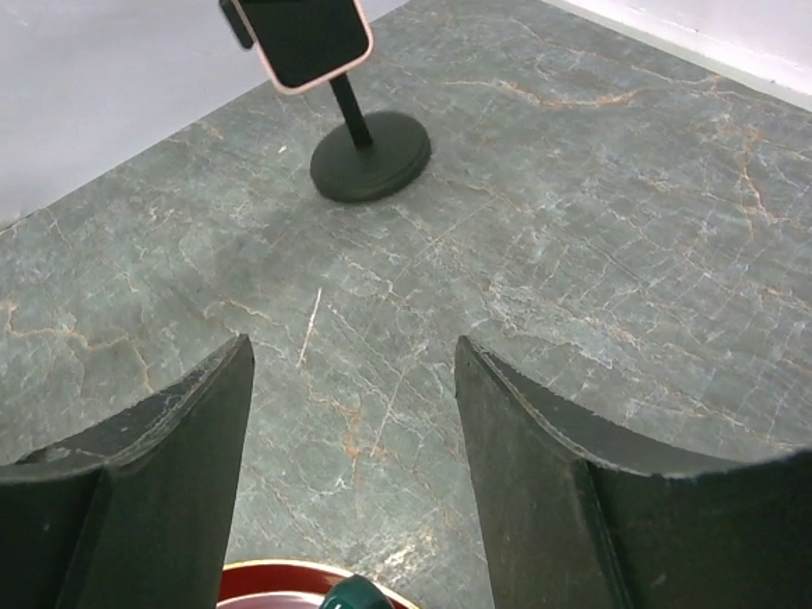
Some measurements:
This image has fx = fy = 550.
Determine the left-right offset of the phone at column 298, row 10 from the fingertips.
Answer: 0.038 meters left
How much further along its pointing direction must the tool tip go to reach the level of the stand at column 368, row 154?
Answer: 0.319 meters
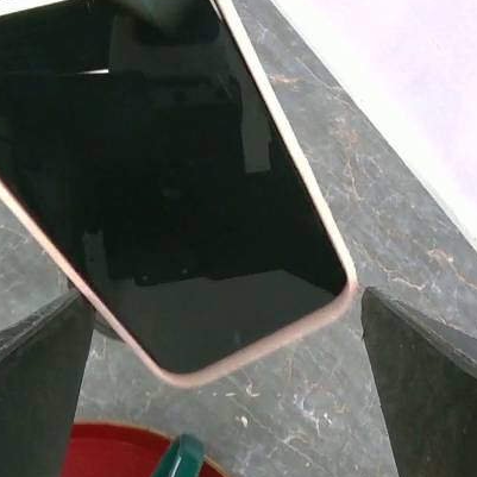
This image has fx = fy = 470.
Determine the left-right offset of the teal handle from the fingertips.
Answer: 0.033 meters left
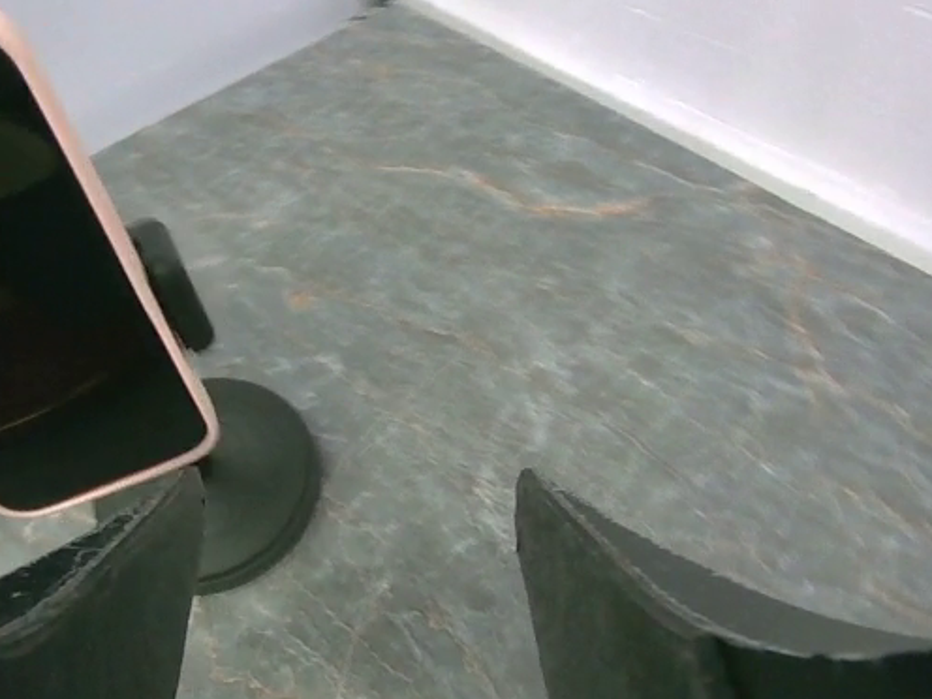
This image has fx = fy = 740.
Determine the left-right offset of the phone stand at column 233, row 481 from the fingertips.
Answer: 0.062 meters left
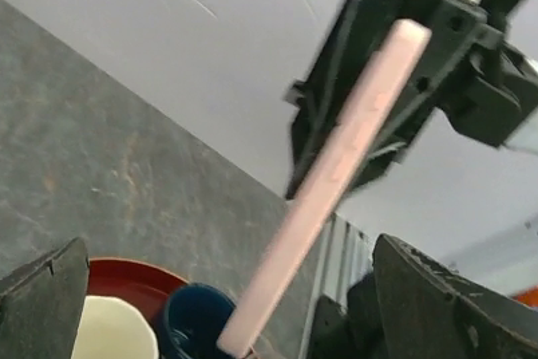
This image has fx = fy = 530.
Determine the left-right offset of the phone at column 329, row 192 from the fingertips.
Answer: 0.037 meters right
